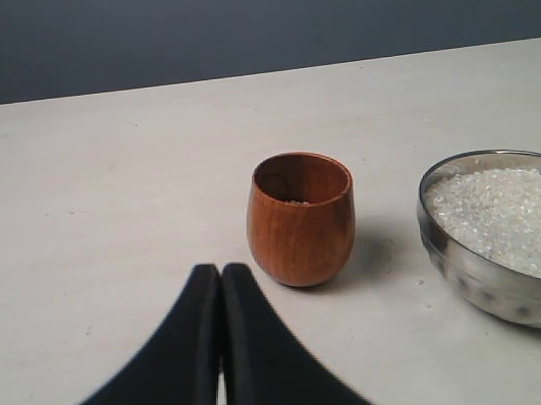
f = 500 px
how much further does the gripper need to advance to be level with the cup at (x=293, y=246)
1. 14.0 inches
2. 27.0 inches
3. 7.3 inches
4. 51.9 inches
3.
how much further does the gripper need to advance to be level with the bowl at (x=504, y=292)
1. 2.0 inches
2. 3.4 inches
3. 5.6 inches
3.
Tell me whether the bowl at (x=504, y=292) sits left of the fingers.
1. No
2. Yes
1.
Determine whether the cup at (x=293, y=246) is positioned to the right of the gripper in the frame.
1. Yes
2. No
1.
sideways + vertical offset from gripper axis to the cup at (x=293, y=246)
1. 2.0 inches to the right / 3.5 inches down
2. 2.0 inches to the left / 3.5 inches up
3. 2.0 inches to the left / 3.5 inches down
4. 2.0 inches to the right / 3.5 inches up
1.
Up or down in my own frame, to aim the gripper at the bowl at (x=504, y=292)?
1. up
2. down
2.
